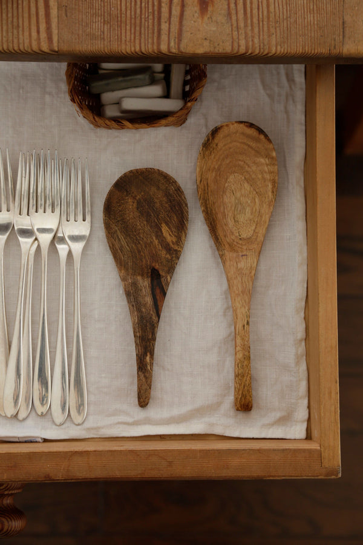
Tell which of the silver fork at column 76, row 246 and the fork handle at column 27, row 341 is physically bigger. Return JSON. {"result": "silver fork"}
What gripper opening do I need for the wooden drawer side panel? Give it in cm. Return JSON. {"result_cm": 2}
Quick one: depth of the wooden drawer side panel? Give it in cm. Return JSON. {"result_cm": 49}
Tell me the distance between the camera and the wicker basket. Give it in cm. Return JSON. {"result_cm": 56}
